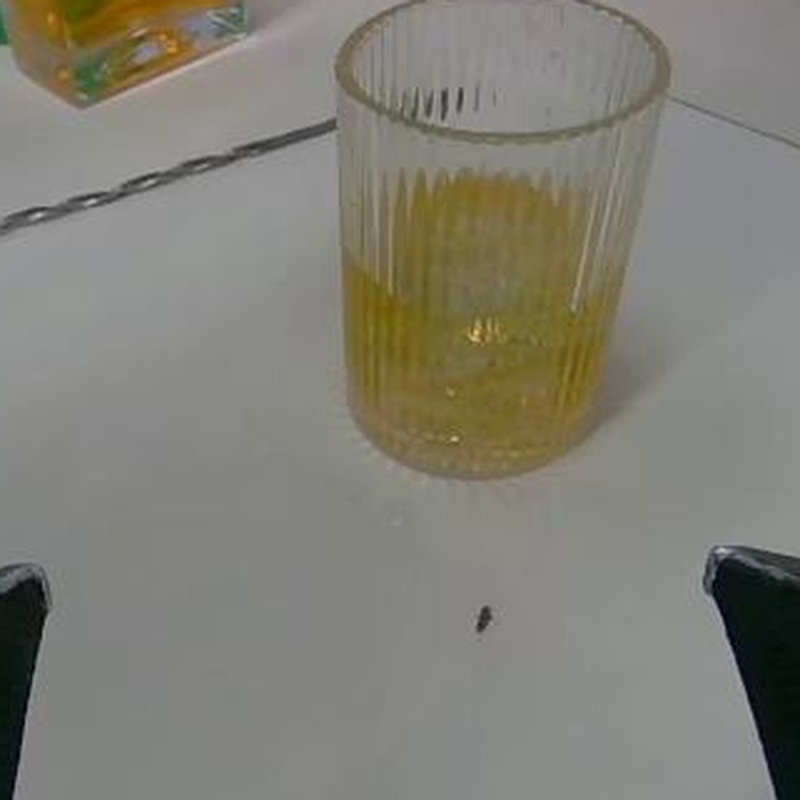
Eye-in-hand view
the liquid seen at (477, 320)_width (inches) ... 2.4
